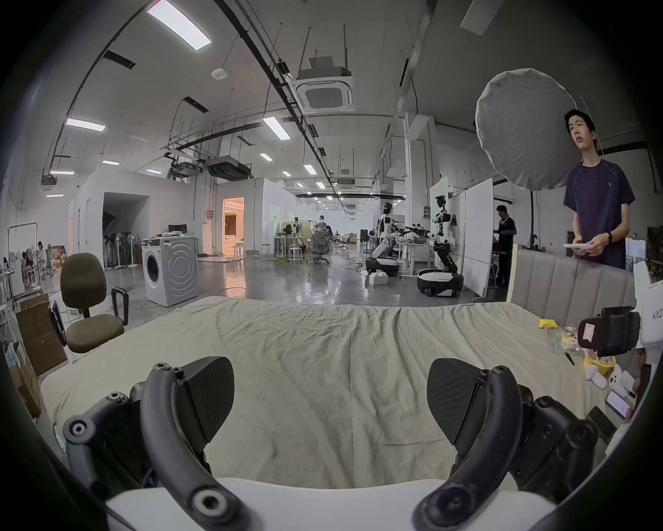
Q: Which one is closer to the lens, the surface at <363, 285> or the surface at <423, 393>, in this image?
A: surface at <423, 393>
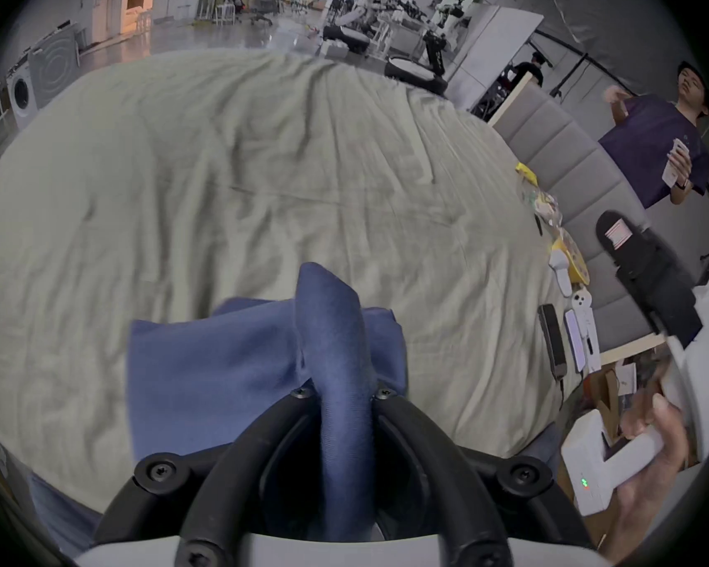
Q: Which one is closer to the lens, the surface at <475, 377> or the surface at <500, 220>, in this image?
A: surface at <475, 377>
